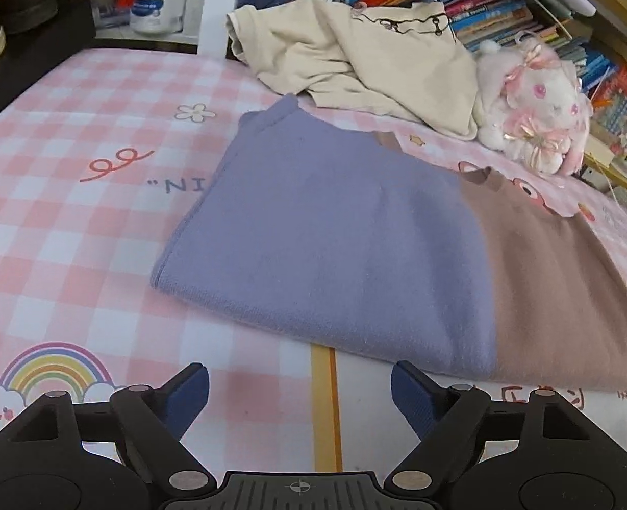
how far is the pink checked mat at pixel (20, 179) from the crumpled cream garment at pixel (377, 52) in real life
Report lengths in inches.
roughly 16.0 in

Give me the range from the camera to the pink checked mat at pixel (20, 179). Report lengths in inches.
roughly 8.9 in

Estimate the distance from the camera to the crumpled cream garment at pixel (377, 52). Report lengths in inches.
roughly 16.5 in

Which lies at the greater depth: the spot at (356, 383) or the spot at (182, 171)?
the spot at (182, 171)

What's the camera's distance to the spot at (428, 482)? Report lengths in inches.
roughly 2.3 in

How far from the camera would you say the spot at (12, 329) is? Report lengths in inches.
roughly 6.2 in

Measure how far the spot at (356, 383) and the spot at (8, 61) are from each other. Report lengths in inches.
roughly 17.8 in

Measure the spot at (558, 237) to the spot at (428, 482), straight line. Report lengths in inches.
roughly 14.0 in

